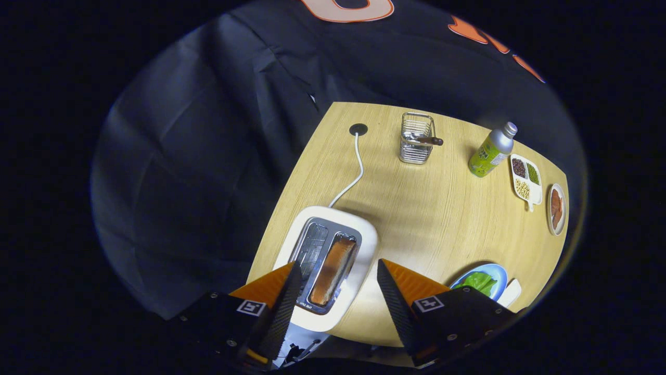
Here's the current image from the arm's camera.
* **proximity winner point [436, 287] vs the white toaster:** point [436, 287]
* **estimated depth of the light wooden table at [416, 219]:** 357 millimetres
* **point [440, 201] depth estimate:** 354 millimetres
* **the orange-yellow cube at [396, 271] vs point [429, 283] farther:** not in frame
